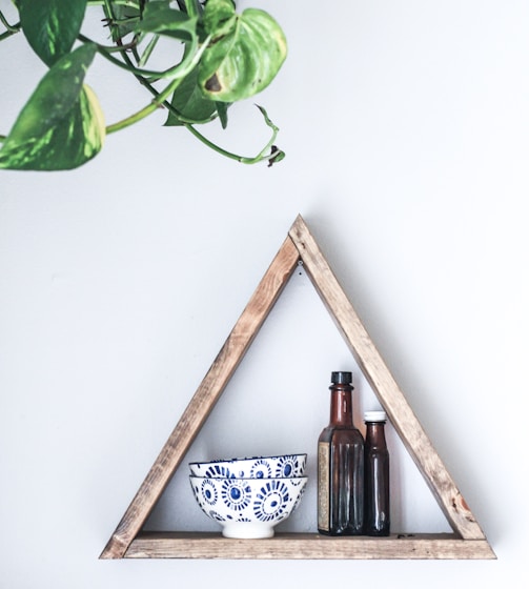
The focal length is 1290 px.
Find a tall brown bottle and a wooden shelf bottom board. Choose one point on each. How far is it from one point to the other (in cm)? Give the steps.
Tall brown bottle: pixel (341, 465), depth ≈ 131.5 cm
Wooden shelf bottom board: pixel (305, 548), depth ≈ 128.4 cm
Gap across the image ≈ 8.7 cm
Depth gap = 131.5 − 128.4 = 3.1 cm
Straight-line distance = √(gap across the image² + depth gap²) = √(8.7² + 3.1²) = 9.2 cm
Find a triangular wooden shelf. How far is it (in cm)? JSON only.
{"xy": [387, 399], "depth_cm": 130.8}
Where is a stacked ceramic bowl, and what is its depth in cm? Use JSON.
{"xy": [249, 492], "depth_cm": 127.9}
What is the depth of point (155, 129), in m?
1.45
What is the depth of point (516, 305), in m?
1.41
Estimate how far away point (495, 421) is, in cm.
139.4
